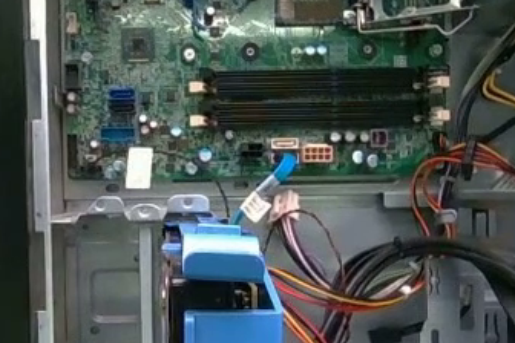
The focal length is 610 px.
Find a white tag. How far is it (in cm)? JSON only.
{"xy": [141, 156], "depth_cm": 33.6}
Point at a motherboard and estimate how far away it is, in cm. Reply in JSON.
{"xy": [236, 35], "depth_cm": 39.2}
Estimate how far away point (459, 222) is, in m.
0.367
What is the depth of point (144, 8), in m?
0.393
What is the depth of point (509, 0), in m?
0.330
